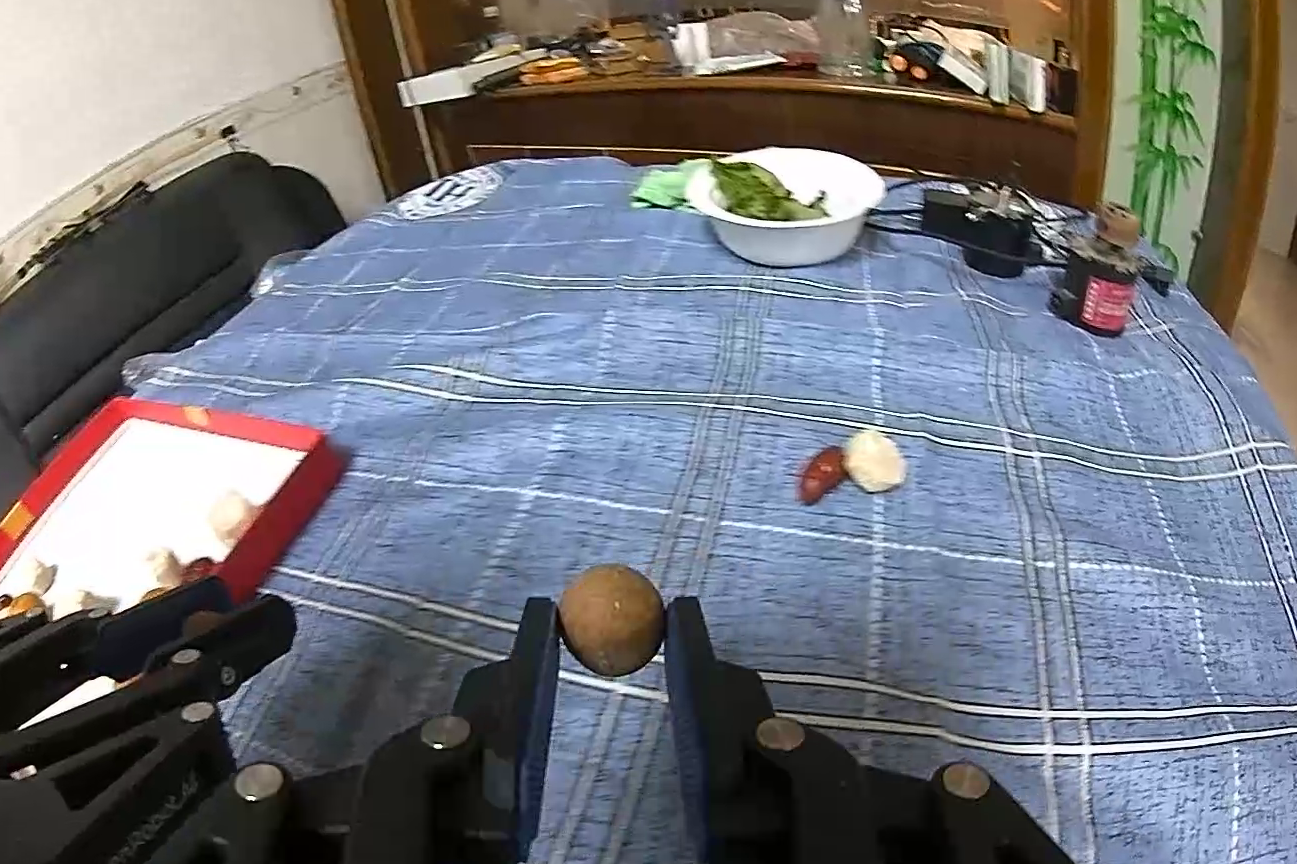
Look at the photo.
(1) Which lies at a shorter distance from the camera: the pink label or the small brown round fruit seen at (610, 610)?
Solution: small brown round fruit
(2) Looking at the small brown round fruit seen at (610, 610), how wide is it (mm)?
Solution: 21
